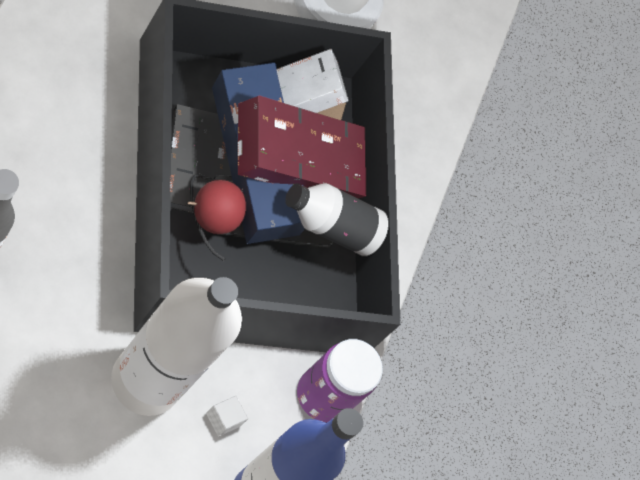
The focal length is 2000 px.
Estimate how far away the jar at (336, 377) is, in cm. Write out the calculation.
Actual span ~ 7.0 cm
Endpoints: (320, 359), (360, 402)
Span in the image = sqrt((360 - 320)**2 + (402 - 359)**2) = 59 px
Distance = focal length * actual span / span in the image = 2000 * 7.0 / 59 = 237.3 cm
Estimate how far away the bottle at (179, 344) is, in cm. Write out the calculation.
Actual span ~ 8.6 cm
Endpoints: (150, 317), (206, 369)
Span in the image = sqrt((206 - 150)**2 + (369 - 317)**2) = 76 px
Distance = focal length * actual span / span in the image = 2000 * 8.6 / 76 = 226.3 cm
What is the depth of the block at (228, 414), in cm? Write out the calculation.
Actual span ~ 4.3 cm
Endpoints: (211, 423), (242, 408)
Span in the image = sqrt((242 - 211)**2 + (423 - 408)**2) = 34 px
Distance = focal length * actual span / span in the image = 2000 * 4.3 / 34 = 252.9 cm
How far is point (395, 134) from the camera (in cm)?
265.6
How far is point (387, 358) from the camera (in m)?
3.290
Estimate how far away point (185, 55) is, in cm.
258.7
